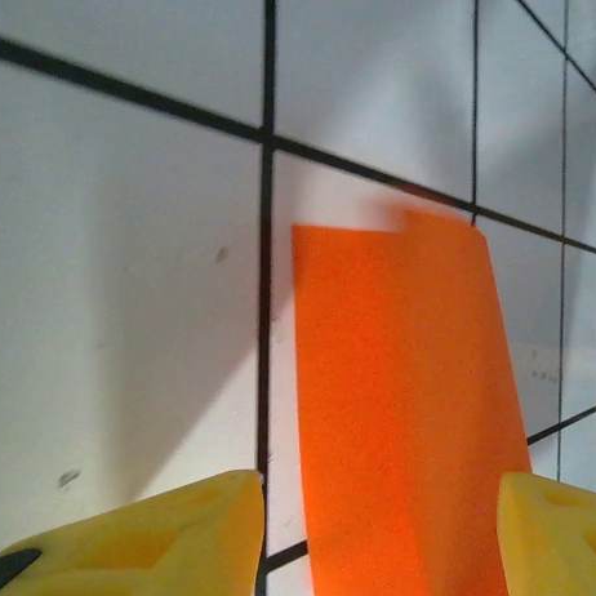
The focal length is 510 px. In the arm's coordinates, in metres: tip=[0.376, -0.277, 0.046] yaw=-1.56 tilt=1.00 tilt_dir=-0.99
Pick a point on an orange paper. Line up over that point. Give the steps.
Orange paper: at (412, 430)
Going straight down, the gripper lands at: (251, 462)
Gap right in the image ~ 0.051 m
Gap up in the image ~ -0.001 m
Image right, in the arm's axes = (cos(yaw), sin(yaw)) = (cos(-1.56), sin(-1.56)) = (0.011, -1.000)
Image up, in the arm's axes = (-sin(yaw), cos(yaw)) = (1.000, 0.011)
Move = gap right * image right + gap up * image up = 0.051 * (0.011, -1.000) + (-0.001) * (1.000, 0.011) = (0.000, -0.051) m
New position = tip + move = (0.376, -0.277) + (0.000, -0.051) = (0.376, -0.328) m
Distance to move = sqrt(0.000**2 + (-0.051)**2) = 0.051 m
Lined up to begin with (within 0.02 m)? 0.051 >= 0.02, so no
